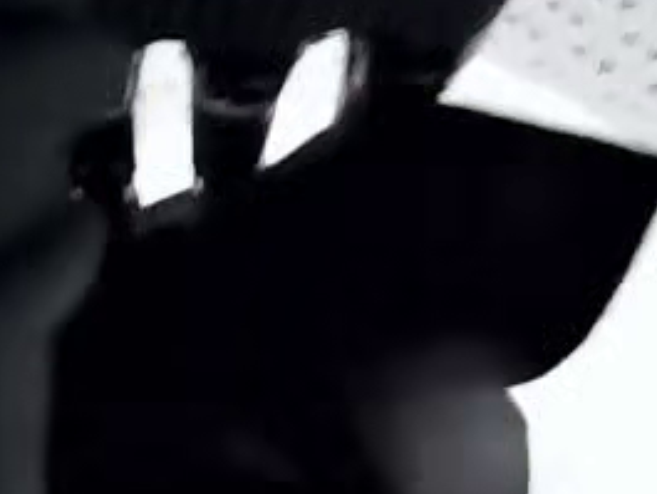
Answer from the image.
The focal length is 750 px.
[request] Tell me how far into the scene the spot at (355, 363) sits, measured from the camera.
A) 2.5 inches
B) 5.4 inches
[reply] B
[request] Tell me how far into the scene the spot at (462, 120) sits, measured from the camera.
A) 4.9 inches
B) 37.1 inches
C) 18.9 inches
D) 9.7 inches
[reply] A
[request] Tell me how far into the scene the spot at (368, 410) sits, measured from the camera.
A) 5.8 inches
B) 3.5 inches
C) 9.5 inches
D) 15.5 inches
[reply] A
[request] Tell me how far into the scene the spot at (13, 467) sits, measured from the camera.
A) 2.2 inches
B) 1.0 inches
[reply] A
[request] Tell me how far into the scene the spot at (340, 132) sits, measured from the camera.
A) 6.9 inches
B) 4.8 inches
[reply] B
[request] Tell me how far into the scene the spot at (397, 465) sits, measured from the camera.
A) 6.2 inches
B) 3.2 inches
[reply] A
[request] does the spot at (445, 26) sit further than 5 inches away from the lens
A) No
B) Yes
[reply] A
